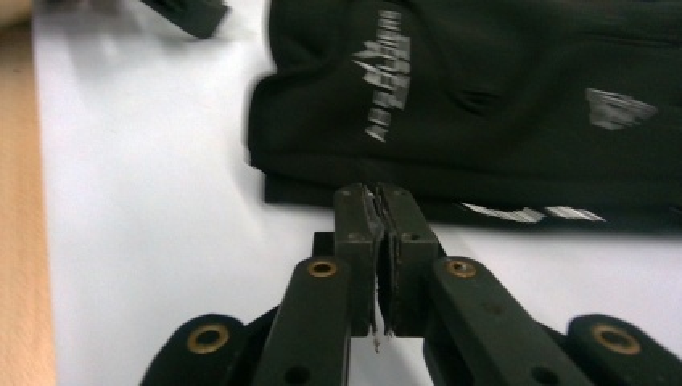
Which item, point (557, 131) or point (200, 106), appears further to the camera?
point (200, 106)

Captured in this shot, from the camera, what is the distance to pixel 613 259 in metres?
0.114

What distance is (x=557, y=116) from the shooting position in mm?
116

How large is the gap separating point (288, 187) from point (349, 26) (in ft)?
0.191

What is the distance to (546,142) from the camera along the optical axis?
11.7cm

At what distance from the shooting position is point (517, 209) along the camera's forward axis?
12.1 cm

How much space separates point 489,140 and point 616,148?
0.042 metres

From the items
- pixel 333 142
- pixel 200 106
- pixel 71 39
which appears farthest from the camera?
pixel 71 39

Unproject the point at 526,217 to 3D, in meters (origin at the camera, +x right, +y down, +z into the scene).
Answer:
(0.065, 0.009, 0.121)

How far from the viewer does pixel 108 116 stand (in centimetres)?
15.7

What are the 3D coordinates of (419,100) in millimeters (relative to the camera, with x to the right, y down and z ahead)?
(27, -31, 118)

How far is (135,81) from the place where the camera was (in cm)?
16.9

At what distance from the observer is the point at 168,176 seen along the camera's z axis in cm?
14.0

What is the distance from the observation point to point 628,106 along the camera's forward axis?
0.113m

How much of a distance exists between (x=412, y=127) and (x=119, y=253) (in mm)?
112

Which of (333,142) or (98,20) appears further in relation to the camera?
(98,20)

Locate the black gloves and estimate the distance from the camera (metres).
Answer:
[497,103], 0.116 metres

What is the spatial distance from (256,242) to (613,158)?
12.4 cm
